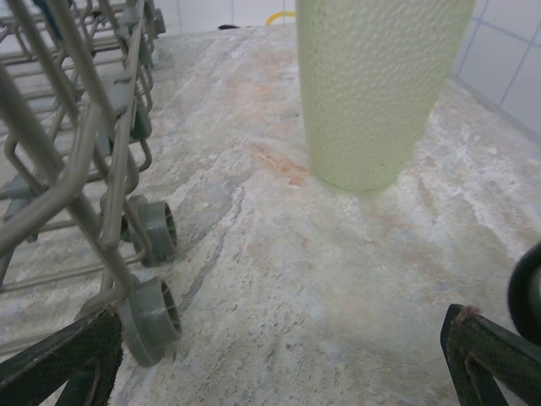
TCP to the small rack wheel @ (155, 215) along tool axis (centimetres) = 6.6
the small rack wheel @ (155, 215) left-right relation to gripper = left
